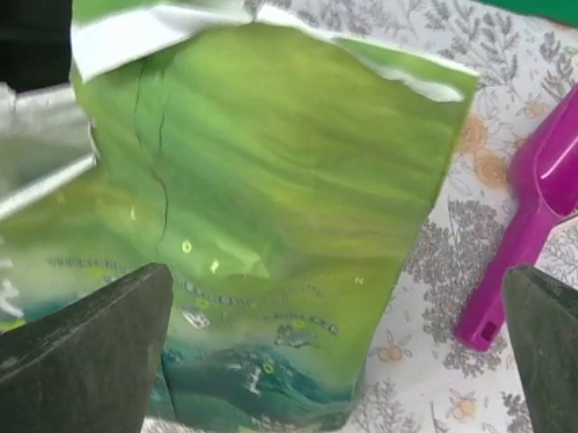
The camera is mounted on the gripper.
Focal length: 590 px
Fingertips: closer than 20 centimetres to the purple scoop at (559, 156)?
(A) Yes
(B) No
(B)
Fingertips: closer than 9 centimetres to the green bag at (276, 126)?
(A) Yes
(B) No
(A)
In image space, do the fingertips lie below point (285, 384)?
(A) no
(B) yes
(A)
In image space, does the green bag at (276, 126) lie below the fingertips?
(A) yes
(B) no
(B)
